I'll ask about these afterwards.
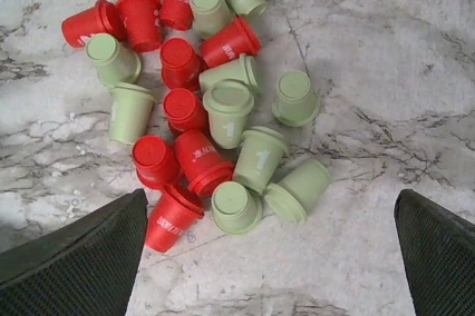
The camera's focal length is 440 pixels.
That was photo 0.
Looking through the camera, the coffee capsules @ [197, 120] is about 12.5 inches away.
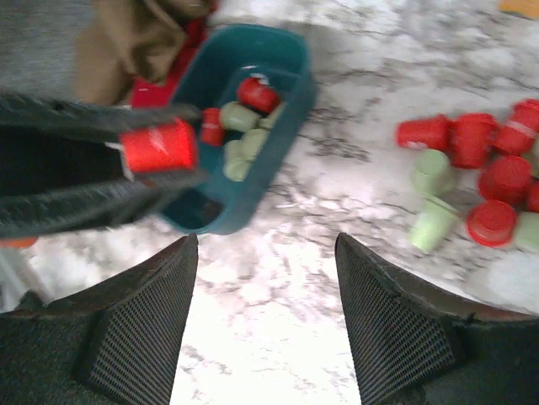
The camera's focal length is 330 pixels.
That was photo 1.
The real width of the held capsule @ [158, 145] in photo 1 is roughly 1.1 inches.
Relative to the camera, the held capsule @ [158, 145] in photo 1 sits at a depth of 8.1 inches.
